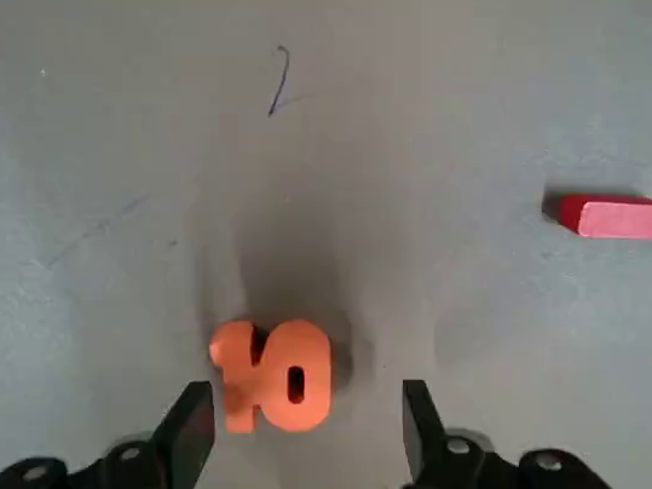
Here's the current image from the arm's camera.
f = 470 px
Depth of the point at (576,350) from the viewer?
17.4 cm.
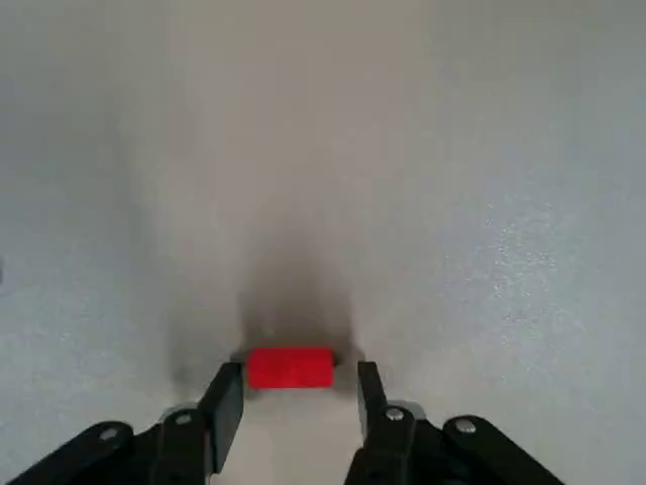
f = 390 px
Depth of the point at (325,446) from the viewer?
16.6 cm.
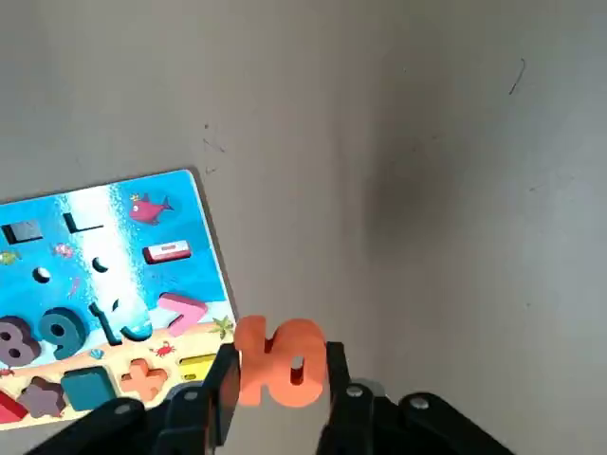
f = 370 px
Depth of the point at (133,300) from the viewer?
27.1 cm.
